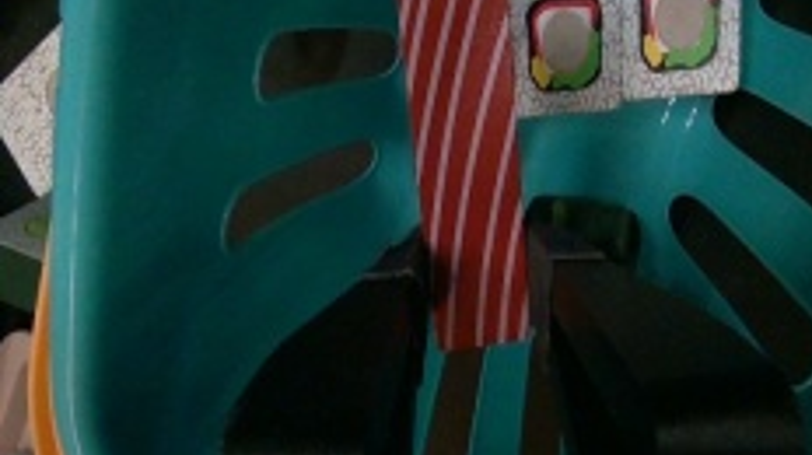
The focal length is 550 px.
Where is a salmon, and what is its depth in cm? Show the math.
Pixel: (467, 124)
Opposite edges: (414, 151), (515, 142)
Span in the image = √((515 - 414)² + (151 - 142)²) = 101 px
Real span ≈ 2.3 cm
Distance from the camera = focal length × real span / span in the image = 550 × 2.3 / 101 = 12.5 cm
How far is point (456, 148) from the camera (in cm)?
12.7
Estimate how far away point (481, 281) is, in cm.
13.3
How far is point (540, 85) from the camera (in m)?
0.173
